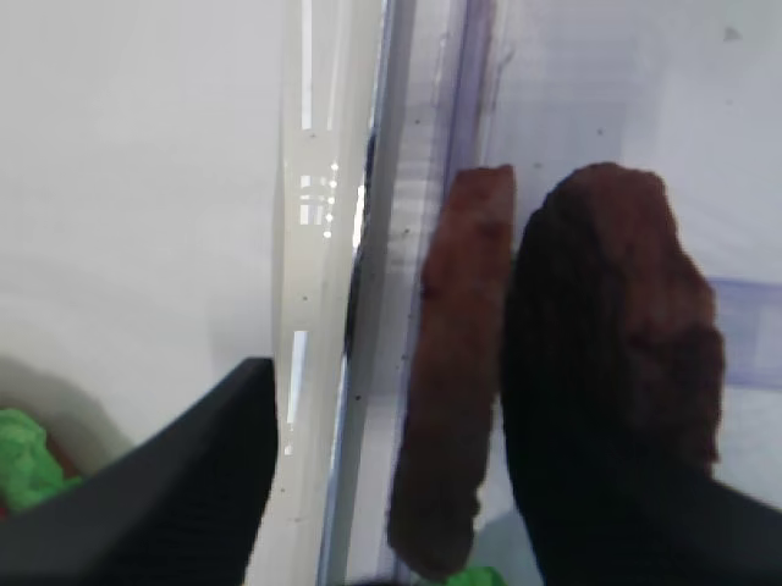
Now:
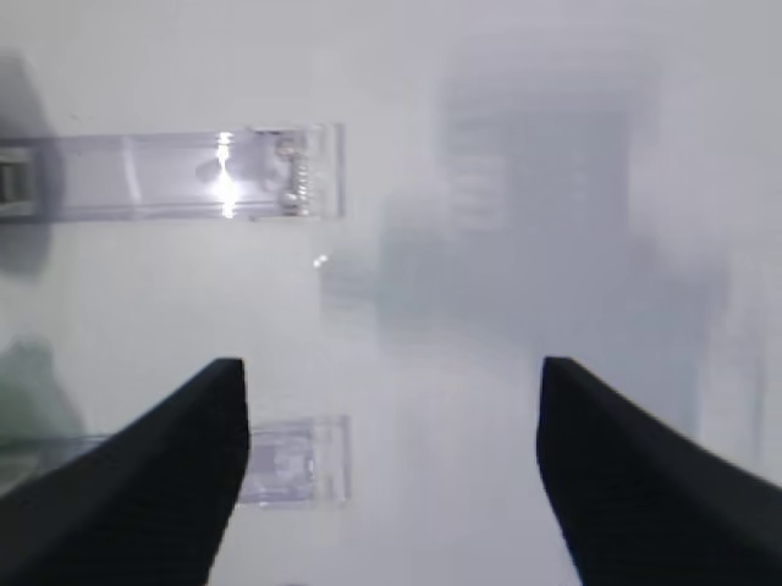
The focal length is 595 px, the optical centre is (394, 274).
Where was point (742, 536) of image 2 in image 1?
on the gripper
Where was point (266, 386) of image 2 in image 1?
out of view
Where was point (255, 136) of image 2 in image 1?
out of view
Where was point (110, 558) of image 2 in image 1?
on the gripper
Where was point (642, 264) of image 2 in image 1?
out of view
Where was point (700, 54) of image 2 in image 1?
out of view
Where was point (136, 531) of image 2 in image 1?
on the gripper
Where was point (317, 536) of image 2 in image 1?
out of view
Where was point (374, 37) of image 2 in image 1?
out of view
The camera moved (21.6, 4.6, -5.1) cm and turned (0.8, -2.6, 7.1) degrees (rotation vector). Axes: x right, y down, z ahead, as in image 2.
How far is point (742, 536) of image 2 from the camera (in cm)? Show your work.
Match in image 1: it moves with the camera, so can't triangulate
Depth ≈ 6.0 cm
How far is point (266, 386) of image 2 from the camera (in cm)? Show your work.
Match in image 1: out of view, so can't triangulate
Depth ≈ 25.2 cm
